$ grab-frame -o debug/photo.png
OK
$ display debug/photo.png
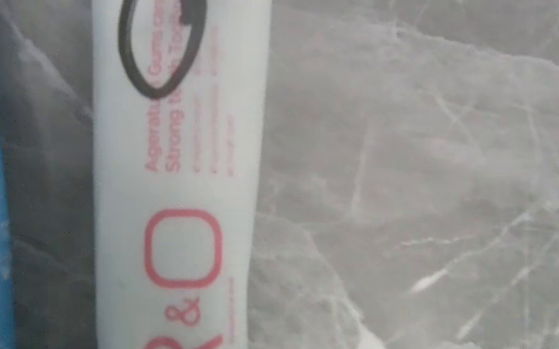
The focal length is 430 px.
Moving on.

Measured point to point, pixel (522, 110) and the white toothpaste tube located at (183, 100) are 10 centimetres apart.
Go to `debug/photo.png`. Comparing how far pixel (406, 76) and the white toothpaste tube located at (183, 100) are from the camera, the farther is pixel (406, 76).
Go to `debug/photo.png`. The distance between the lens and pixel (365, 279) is 12 centimetres.
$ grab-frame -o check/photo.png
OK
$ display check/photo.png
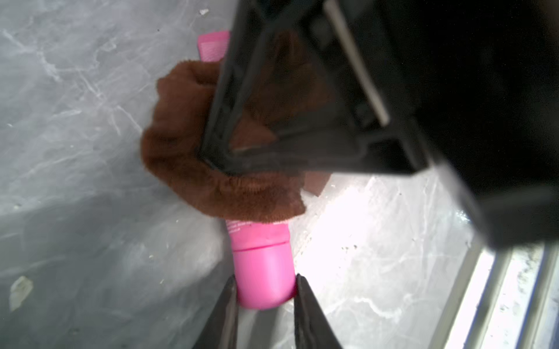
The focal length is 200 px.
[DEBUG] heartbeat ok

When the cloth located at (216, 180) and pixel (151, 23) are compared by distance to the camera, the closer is the cloth located at (216, 180).
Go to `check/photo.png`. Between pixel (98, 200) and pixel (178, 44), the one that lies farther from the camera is pixel (178, 44).
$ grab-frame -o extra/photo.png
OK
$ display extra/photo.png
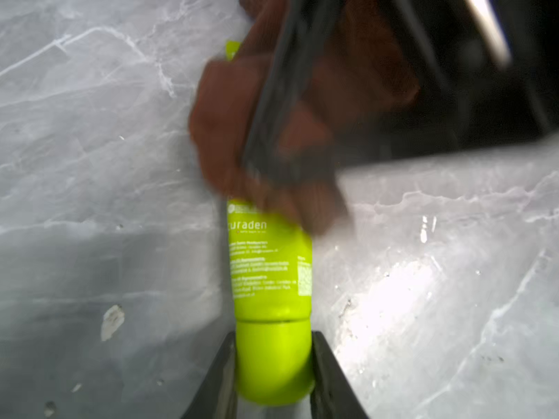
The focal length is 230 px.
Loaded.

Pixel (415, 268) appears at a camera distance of 11 centimetres.
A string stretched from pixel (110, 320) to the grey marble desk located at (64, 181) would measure 7 centimetres.
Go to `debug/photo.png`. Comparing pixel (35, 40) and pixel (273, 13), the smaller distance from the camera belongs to pixel (35, 40).
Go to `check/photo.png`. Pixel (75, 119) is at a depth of 11 centimetres.
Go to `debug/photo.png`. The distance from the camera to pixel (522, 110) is 14 centimetres.
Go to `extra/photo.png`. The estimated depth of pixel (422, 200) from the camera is 12 centimetres.
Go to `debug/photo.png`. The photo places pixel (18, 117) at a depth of 9 centimetres.
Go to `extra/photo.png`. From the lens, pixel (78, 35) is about 13 centimetres away.
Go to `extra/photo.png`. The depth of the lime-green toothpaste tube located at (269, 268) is 9 centimetres.
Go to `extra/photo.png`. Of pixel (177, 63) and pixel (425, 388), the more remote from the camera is pixel (177, 63).
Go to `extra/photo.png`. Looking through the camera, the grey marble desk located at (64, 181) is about 11 centimetres away.
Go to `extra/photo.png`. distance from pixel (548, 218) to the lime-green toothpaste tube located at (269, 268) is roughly 15 centimetres
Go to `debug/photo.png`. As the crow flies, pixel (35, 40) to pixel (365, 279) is 10 centimetres.
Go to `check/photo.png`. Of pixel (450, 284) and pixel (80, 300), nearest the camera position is pixel (80, 300).
